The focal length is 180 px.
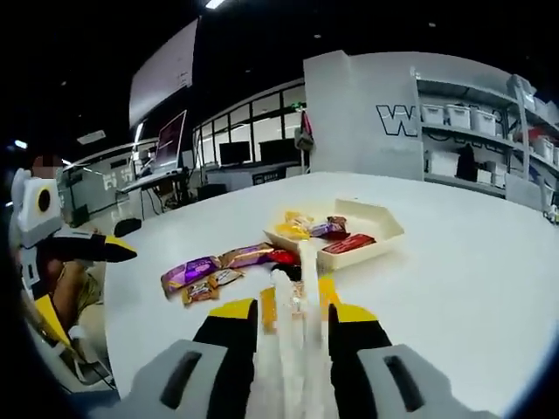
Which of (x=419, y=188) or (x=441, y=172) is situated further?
(x=441, y=172)

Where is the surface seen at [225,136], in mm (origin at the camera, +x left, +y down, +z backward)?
(1787, -2301, -4504)

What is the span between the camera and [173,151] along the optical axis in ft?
1.98

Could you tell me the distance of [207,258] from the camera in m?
0.23

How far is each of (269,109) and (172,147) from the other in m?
3.73

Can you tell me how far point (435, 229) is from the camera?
28.4 cm

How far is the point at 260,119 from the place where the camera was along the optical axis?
3.83 m

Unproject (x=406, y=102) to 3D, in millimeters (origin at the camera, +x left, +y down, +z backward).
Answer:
(-1600, -1619, -1780)

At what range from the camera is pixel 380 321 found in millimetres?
132

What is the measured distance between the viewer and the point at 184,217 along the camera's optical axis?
0.45 m

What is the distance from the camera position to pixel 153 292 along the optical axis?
173 millimetres

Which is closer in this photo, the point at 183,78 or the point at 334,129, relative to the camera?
the point at 183,78

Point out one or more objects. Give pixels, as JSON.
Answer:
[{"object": "white table", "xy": [454, 288]}, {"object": "yellow-wrapped snack", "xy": [295, 299]}]

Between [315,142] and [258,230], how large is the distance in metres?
2.59

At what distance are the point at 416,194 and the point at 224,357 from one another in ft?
2.32

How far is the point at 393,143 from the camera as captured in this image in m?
1.01

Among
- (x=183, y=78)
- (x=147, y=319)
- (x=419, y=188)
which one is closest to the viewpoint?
(x=147, y=319)

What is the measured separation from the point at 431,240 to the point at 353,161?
8.071 ft
